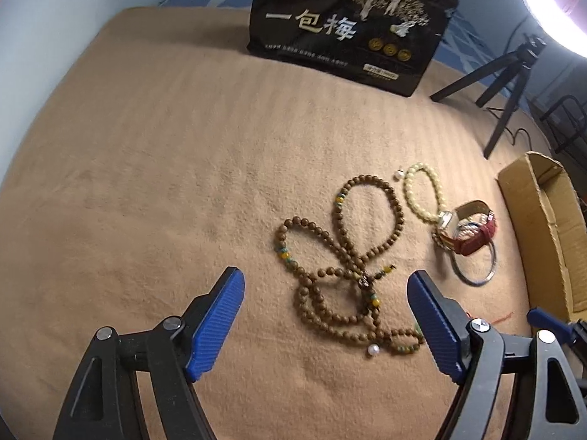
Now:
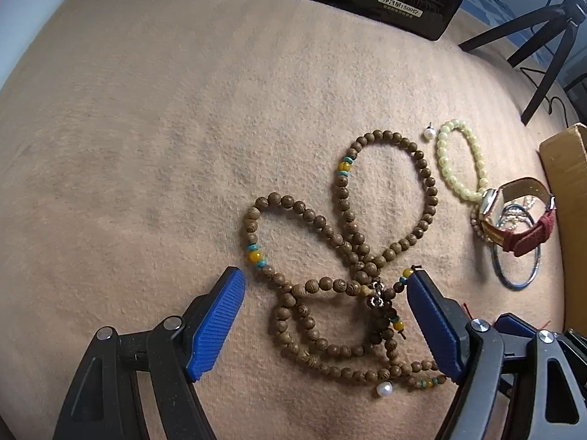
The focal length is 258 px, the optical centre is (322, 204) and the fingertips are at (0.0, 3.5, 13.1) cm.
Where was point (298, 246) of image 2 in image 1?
[311, 250]
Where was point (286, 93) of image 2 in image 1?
[299, 149]
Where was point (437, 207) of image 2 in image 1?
[404, 225]
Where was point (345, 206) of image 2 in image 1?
[341, 225]
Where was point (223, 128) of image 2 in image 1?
[258, 174]
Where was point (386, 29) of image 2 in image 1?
[369, 92]
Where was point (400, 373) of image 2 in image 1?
[383, 336]
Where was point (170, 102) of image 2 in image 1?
[216, 152]
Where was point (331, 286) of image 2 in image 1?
[333, 272]
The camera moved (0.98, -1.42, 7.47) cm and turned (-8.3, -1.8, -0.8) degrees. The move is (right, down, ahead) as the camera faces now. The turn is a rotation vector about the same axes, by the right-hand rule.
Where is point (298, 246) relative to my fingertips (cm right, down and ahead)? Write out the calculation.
Match in image 1: (311, 250)
Lens distortion: small
Without the rotation = (311, 250) rotated by (8.3, 1.8, 0.8) degrees = (319, 212)
Disparity in y = 212 - 246 = -34 px
Pixels from centre = 212 - 204 = 8 px
Depth = (focal length * move down - pixels from centre * move ahead) / disparity = (258 * (-1.42) - 8 * 7.47) / (-34) = (-366.36 - 59.76) / (-34) = -426.12 / (-34) = 12.5 cm
Right of the camera = (x - centre x) * depth / focal length = (298 - 322) * 12.5 / 258 = -1.2 cm
Down from the camera = (y - centre y) * depth / focal length = (246 - 204) * 12.5 / 258 = 2.0 cm
From the fingertips = (right, down, depth) - fingertips = (-1.2, 2.0, 12.5) - (0.0, 3.5, 13.1) = (-1.2, -1.5, -0.6) cm
Between the fingers? maybe
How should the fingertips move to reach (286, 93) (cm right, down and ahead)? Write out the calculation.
Match in image 1: (299, 149)
Lens distortion: too large to triangulate
Depth ~ 15.2 cm
Right of the camera ~ -2.3 cm
Down from the camera ~ -7.1 cm
From the fingertips = (right, down, depth) - fingertips = (-2.3, -7.1, 15.2) - (0.0, 3.5, 13.1) = (-2.3, -10.6, 2.1) cm
Between the fingers? no
